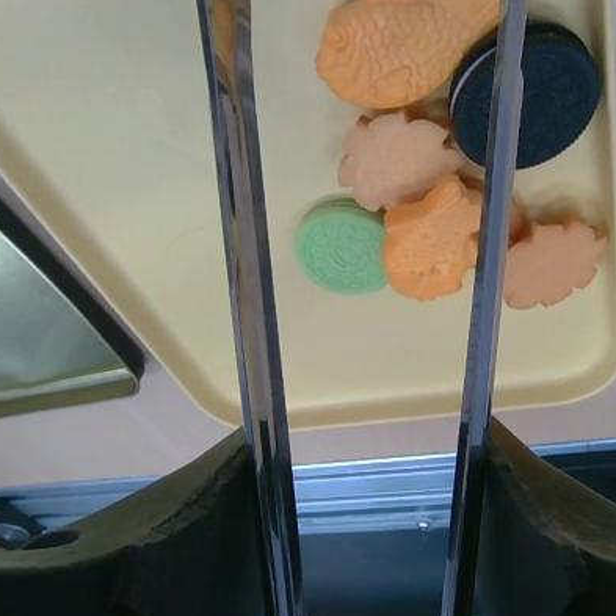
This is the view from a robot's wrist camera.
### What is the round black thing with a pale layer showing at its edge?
It looks like a chocolate sandwich cookie.

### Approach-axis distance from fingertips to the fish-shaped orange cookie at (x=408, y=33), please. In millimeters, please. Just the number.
102

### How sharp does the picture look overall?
Slightly soft and grainy

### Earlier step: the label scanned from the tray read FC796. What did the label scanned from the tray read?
The label scanned from the tray read FC796.

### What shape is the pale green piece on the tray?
The pale green piece is round, like a disc.

